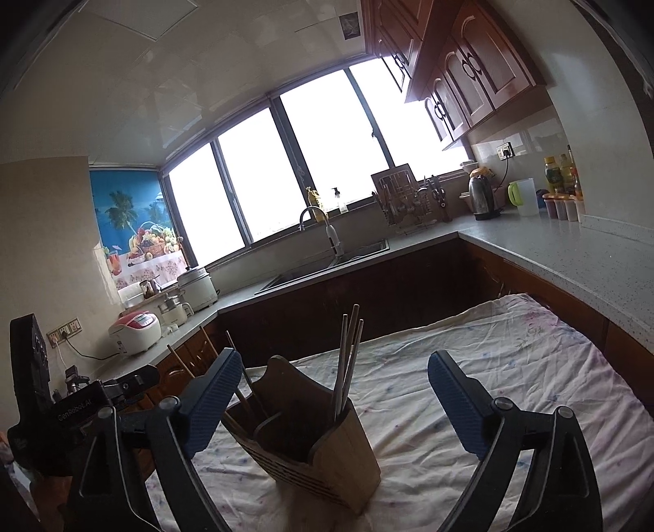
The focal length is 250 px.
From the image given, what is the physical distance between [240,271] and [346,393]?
1984 millimetres

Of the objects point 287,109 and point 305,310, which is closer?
point 305,310

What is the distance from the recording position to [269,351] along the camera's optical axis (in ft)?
4.79

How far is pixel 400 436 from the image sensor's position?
0.28m

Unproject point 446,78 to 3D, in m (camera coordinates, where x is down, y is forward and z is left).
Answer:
(-1.029, 0.871, -0.585)

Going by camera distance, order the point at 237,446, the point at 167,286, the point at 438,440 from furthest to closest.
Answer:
the point at 167,286 > the point at 237,446 > the point at 438,440

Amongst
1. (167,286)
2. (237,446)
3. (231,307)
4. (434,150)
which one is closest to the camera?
(237,446)

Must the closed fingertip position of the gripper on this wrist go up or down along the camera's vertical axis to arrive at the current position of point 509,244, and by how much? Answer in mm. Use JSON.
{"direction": "up", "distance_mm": 150}

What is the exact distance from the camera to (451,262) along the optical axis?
44.14 inches

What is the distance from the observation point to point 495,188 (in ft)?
3.90

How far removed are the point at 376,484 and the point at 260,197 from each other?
2.12 m

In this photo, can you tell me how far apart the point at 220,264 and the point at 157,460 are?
2.22m

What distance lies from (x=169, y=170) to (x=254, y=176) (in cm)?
101.6

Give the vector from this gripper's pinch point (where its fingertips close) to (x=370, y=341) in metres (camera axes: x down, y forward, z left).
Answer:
(0.093, 0.395, -0.081)

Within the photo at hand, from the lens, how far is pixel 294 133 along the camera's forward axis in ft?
5.87

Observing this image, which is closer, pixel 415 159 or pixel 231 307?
pixel 231 307

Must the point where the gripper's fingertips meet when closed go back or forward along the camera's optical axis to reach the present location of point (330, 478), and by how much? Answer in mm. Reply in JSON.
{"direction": "forward", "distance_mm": 37}

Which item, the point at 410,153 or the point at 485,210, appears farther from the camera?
the point at 410,153

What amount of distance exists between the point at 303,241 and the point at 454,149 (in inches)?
54.35

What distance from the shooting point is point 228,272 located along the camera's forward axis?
2.04 metres

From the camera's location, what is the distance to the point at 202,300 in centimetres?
167.9

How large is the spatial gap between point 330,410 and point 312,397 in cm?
2.7

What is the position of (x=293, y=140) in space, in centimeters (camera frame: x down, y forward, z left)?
(-113.9, 179.9, 31.6)

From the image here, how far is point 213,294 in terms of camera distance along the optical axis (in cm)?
178.0

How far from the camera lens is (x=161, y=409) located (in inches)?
2.64

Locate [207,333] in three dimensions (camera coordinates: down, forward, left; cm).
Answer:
(30.5, 130.6, 72.1)

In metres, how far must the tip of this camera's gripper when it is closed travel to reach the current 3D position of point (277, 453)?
0.15
